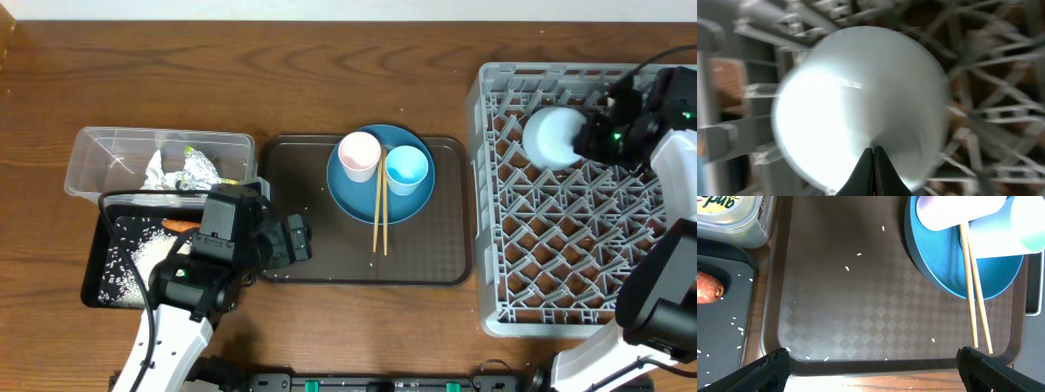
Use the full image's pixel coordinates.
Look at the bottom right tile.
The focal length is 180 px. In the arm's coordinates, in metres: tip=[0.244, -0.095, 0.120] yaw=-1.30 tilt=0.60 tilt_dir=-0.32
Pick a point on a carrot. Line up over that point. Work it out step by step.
Carrot: at (708, 287)
Spot straight below the gripper: (833, 325)
Offset right in the picture ≈ -0.113 m
Offset up in the picture ≈ 0.040 m
Picture right, in the arm's axes = (cos(yaw), sin(yaw)) = (cos(-1.30), sin(-1.30)) = (0.267, -0.964)
Picture up, in the arm's axes = (-sin(yaw), cos(yaw)) = (0.964, 0.267)
Move = offset right · picture right + offset up · picture up = -0.113 · (0.267, -0.964) + 0.040 · (0.964, 0.267) = (0.008, 0.120) m
New position = tip + move = (0.244, -0.095) + (0.008, 0.120) = (0.252, 0.025) m
Distance to move = √(0.008² + 0.120²) = 0.120 m
Lined up before the move (within 0.02 m)? 0.120 ≥ 0.02, so no
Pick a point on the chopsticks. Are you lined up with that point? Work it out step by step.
Chopsticks: at (971, 294)
Spot straight below the gripper: (833, 325)
Offset right in the picture ≈ 0.158 m
Offset up in the picture ≈ 0.039 m
Picture right, in the arm's axes = (cos(yaw), sin(yaw)) = (cos(-1.30), sin(-1.30)) = (0.267, -0.964)
Picture up, in the arm's axes = (-sin(yaw), cos(yaw)) = (0.964, 0.267)
Move = offset right · picture right + offset up · picture up = 0.158 · (0.267, -0.964) + 0.039 · (0.964, 0.267) = (0.080, -0.142) m
New position = tip + move = (0.244, -0.095) + (0.080, -0.142) = (0.324, -0.237) m
Distance to move = √(0.080² + (-0.142)²) = 0.163 m
Lined up (within 0.02 m)? 0.163 ≥ 0.02, so no
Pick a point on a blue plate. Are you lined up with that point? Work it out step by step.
Blue plate: at (953, 272)
Spot straight below the gripper: (833, 325)
Offset right in the picture ≈ 0.180 m
Offset up in the picture ≈ 0.075 m
Picture right, in the arm's axes = (cos(yaw), sin(yaw)) = (cos(-1.30), sin(-1.30)) = (0.267, -0.964)
Picture up, in the arm's axes = (-sin(yaw), cos(yaw)) = (0.964, 0.267)
Move = offset right · picture right + offset up · picture up = 0.180 · (0.267, -0.964) + 0.075 · (0.964, 0.267) = (0.120, -0.153) m
New position = tip + move = (0.244, -0.095) + (0.120, -0.153) = (0.364, -0.248) m
Distance to move = √(0.120² + (-0.153)²) = 0.194 m
Lined up (within 0.02 m)? 0.194 ≥ 0.02, so no
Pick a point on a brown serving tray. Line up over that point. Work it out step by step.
Brown serving tray: at (859, 294)
Spot straight below the gripper: (833, 325)
Offset right in the picture ≈ 0.032 m
Offset up in the picture ≈ 0.038 m
Picture right, in the arm's axes = (cos(yaw), sin(yaw)) = (cos(-1.30), sin(-1.30)) = (0.267, -0.964)
Picture up, in the arm's axes = (-sin(yaw), cos(yaw)) = (0.964, 0.267)
Move = offset right · picture right + offset up · picture up = 0.032 · (0.267, -0.964) + 0.038 · (0.964, 0.267) = (0.045, -0.021) m
New position = tip + move = (0.244, -0.095) + (0.045, -0.021) = (0.289, -0.116) m
Distance to move = √(0.045² + (-0.021)²) = 0.050 m
Lined up before the move (within 0.02 m)? 0.050 ≥ 0.02, so no
